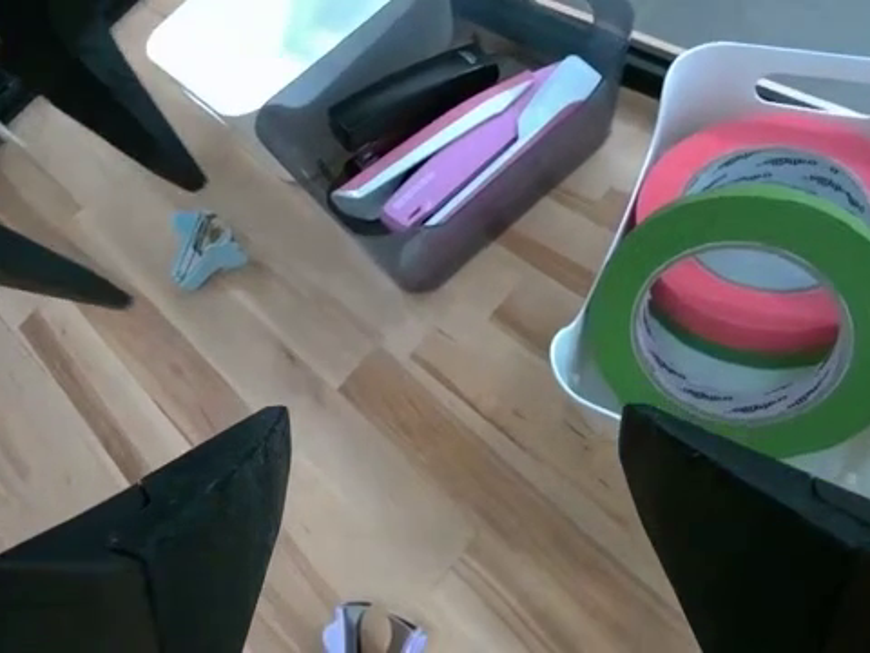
Vertical direction in the photo, the tape to the pink stapler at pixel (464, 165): up.
Horizontal centring requires the tape to move toward the left.
direction to move the tape to reach the pink stapler, left or right: left
the depth move for the pink stapler to reach the tape, relative to the camera, is closer
